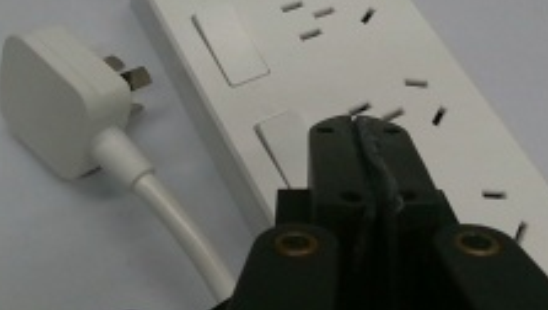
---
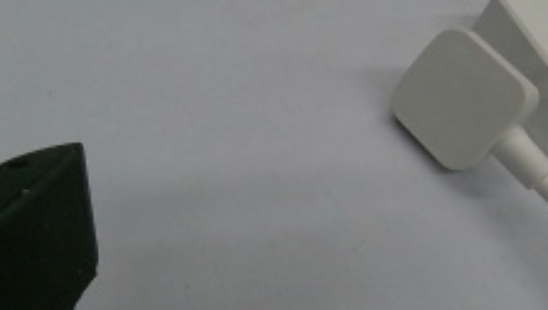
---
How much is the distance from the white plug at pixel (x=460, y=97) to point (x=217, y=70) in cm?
8.1 cm
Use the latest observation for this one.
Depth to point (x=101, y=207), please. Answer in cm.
15.0 cm
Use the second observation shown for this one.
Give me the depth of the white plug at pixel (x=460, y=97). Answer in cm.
16.1 cm
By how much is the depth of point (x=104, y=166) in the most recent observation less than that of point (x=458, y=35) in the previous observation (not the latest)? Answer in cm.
6.1 cm
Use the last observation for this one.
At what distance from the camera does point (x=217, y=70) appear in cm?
18.4 cm
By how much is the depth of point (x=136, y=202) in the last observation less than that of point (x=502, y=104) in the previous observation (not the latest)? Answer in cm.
5.4 cm
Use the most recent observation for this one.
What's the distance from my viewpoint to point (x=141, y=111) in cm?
17.0 cm
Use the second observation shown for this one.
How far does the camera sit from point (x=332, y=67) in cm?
19.4 cm
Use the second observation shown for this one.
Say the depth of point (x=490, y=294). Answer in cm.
15.1 cm
